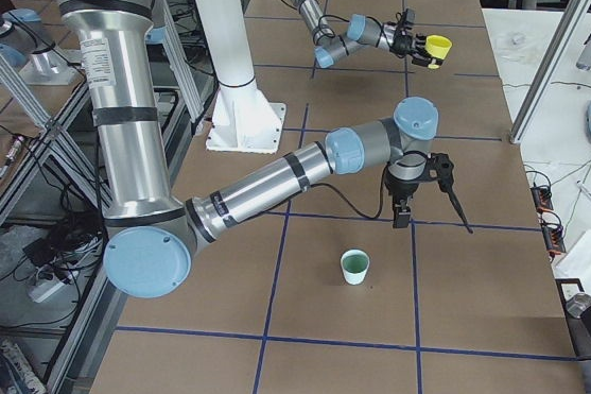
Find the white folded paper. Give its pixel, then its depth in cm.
(586, 258), 126.4 cm
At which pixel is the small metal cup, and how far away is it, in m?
(577, 304), 1.090 m
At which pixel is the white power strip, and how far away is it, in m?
(37, 293), 1.867 m
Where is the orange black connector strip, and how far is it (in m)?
(542, 197), 1.382 m
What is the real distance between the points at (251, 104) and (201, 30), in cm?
27.6
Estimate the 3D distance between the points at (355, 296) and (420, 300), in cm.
18.0
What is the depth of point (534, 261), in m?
1.15
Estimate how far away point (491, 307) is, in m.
1.07
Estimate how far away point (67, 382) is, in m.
1.75
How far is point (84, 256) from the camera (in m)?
1.98
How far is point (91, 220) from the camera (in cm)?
203.4
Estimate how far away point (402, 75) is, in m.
1.70
